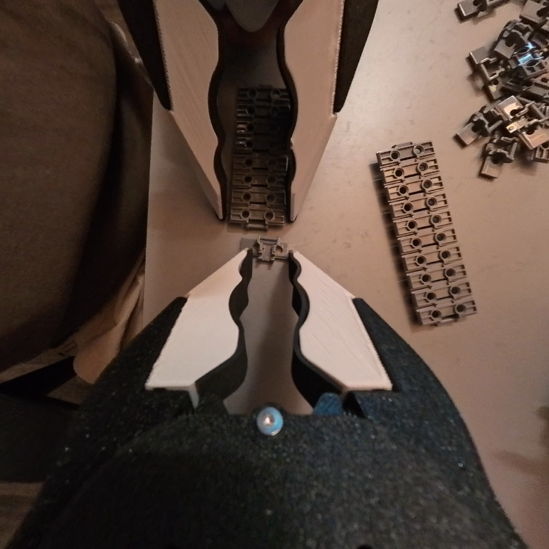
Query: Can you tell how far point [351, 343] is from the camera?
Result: The camera is 0.075 meters from point [351, 343].
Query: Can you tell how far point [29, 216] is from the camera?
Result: The camera is 0.138 meters from point [29, 216].
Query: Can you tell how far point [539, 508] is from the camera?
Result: The camera is 0.149 meters from point [539, 508].
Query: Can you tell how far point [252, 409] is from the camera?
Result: The camera is 0.158 meters from point [252, 409].
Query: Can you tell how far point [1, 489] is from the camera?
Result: The camera is 0.930 meters from point [1, 489].
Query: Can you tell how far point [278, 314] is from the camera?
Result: The camera is 0.161 meters from point [278, 314].
